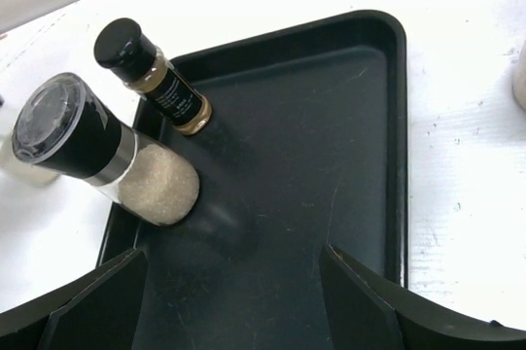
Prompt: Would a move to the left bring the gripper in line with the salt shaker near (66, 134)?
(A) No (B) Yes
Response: B

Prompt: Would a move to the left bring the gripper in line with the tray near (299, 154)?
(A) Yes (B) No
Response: B

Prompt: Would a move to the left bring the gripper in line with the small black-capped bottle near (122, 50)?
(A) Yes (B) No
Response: A

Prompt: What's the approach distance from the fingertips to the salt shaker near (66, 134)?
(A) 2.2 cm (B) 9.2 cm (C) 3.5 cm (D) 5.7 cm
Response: B

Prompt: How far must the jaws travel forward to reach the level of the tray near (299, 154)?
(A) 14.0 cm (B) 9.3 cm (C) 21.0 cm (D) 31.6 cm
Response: A

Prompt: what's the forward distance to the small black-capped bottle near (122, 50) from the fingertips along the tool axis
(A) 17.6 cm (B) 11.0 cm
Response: A

